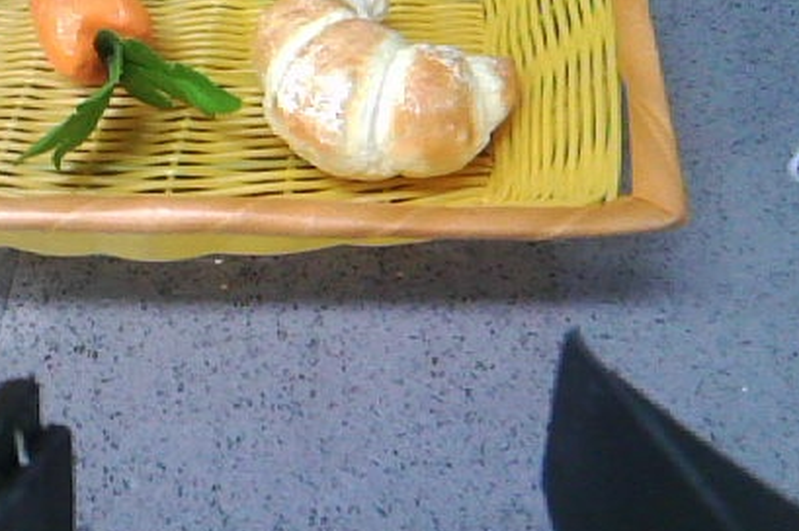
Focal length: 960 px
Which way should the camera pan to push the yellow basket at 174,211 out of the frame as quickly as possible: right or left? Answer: Right
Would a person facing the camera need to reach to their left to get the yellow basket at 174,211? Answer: No
